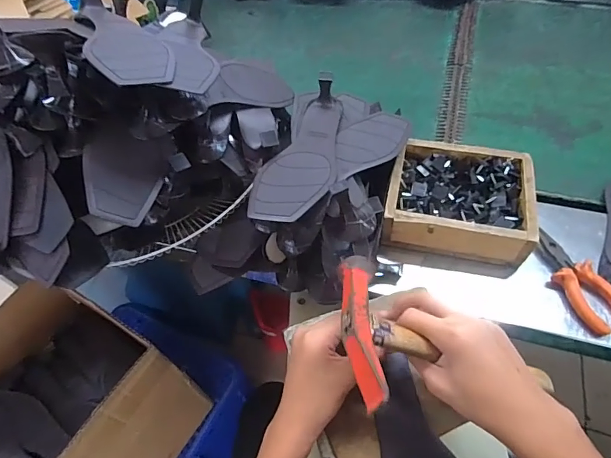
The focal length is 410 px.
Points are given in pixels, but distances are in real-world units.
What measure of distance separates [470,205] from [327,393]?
321 millimetres

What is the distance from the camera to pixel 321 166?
49.3 centimetres

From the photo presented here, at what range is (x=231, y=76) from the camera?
0.544 m

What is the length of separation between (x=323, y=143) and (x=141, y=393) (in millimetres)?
492

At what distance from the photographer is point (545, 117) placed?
0.695m

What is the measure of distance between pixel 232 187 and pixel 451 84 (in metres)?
0.469

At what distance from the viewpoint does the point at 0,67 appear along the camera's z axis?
0.433 meters

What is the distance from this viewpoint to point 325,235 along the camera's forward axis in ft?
1.614

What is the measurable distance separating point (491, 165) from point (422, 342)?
0.319m

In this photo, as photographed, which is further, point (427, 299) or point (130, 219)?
point (130, 219)

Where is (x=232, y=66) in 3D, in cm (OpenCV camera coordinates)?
(-9.7, -21.7, 55.1)

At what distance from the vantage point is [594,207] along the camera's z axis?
58.6 centimetres

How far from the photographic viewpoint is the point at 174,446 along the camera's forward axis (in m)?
0.841

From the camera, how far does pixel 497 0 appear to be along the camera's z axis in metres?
0.908

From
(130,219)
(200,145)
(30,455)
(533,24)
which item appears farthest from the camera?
(533,24)

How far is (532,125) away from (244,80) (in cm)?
47.8

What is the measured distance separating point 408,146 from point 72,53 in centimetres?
42.1

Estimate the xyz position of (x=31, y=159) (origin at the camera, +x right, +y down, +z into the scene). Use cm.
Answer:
(-31.6, -8.0, 47.7)

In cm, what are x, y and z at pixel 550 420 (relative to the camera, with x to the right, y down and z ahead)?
(18.7, 14.6, 31.6)

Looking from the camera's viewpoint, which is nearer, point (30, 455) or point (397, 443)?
point (397, 443)

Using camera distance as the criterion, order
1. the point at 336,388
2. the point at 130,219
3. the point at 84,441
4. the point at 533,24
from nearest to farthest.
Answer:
the point at 336,388
the point at 130,219
the point at 84,441
the point at 533,24

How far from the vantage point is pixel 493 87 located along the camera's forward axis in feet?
2.464

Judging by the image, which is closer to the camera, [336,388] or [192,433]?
[336,388]
